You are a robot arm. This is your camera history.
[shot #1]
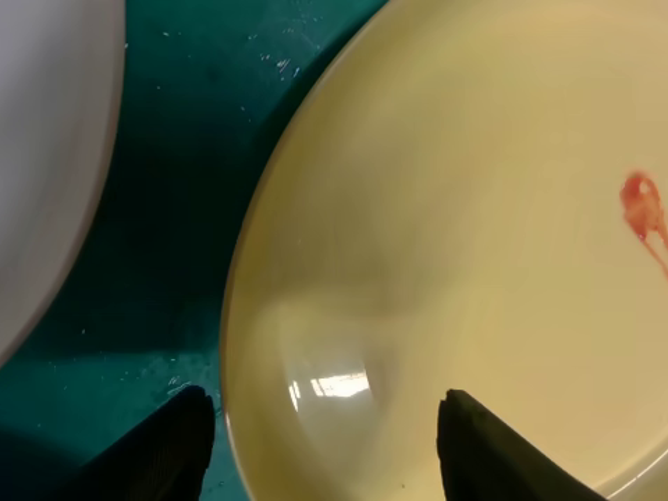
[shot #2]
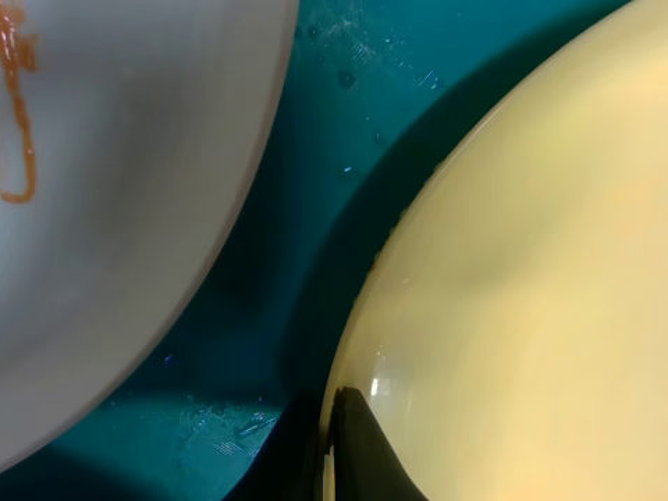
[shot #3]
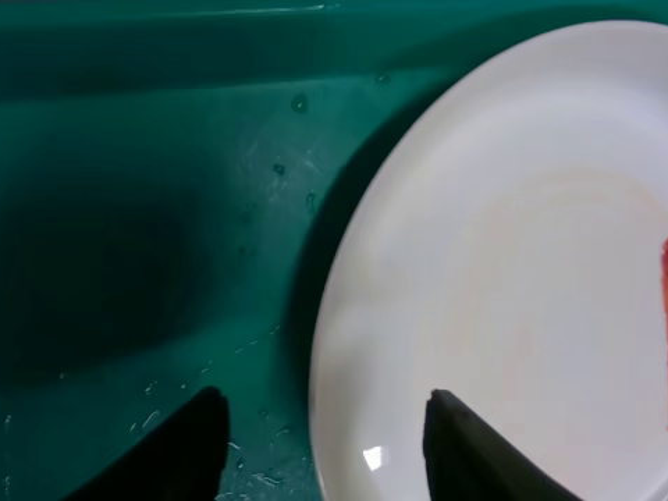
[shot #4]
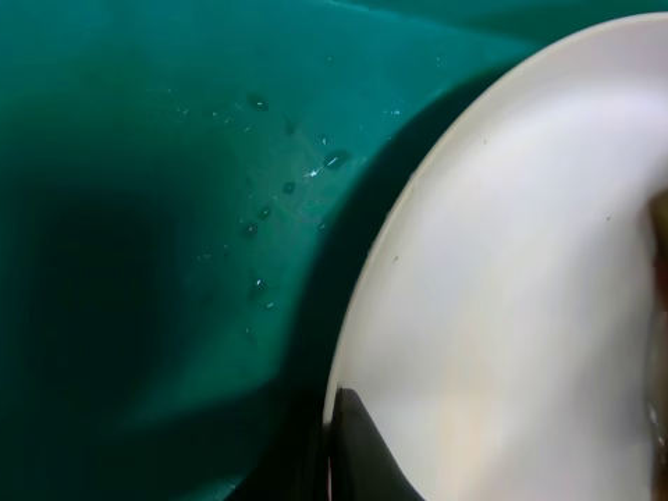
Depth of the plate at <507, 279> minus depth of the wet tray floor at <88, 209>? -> 24 millimeters
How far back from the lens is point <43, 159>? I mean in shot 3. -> 105 millimeters
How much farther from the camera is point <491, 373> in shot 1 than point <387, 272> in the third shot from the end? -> 37 millimeters
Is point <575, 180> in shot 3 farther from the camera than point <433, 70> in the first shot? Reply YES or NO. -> YES
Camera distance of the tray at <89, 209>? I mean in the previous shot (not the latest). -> 109 millimeters
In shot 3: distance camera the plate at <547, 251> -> 147 millimeters
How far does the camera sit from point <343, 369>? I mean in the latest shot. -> 100 millimeters
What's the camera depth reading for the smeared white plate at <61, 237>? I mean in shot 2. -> 75 millimeters
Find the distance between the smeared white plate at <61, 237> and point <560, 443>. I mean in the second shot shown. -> 122 millimeters
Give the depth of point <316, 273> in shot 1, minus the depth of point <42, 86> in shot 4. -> 22 millimeters
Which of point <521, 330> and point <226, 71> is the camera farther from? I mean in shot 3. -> point <521, 330>
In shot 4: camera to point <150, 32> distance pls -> 89 millimeters
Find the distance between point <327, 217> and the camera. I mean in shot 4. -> 102 millimeters
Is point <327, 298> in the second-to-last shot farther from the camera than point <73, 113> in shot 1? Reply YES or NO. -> YES
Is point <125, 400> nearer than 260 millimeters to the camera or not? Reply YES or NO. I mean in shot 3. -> YES
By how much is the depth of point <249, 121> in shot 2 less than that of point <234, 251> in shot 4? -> 21 millimeters
